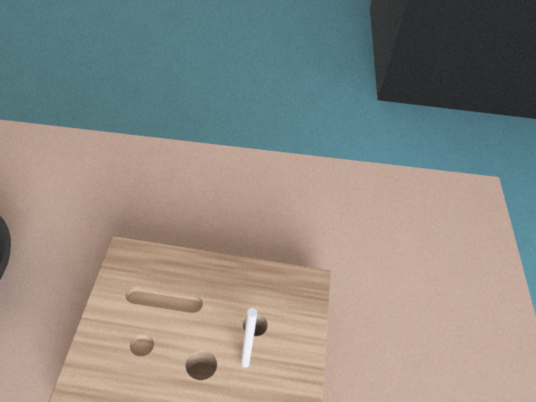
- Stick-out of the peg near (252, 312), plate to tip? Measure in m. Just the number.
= 0.05
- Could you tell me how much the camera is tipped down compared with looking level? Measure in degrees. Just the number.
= 50
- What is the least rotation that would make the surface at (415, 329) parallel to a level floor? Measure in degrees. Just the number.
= 0
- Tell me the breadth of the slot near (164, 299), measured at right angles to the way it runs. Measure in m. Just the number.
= 0.01
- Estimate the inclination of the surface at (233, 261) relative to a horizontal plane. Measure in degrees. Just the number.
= 0
